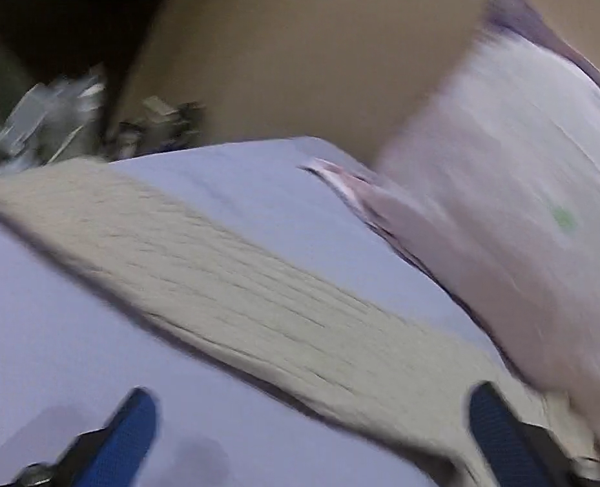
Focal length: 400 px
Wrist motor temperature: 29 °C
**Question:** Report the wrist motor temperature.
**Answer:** 29 °C

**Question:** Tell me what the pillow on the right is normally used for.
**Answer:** It is normally used to rest your head on while lying down or sleeping.

**Question:** In this picture, how far from the camera is the surface at (579, 318), in inches?
**Answer:** 11.9

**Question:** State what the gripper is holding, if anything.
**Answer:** The gripper isn't holding anything; its two fingers are apart with nothing between them but the surface beyond.

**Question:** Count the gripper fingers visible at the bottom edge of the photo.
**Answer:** There are two gripper fingers visible.

**Question:** The surface at (473, 302) vs the beige ribbed knit garment at pixel (264, 303): is the first one nearer the camera?
**Answer:** No

**Question:** Work out how far the pink-white floral pillow at pixel (574, 245) is from the camera's viewpoint. [inches]
**Answer:** 12.1

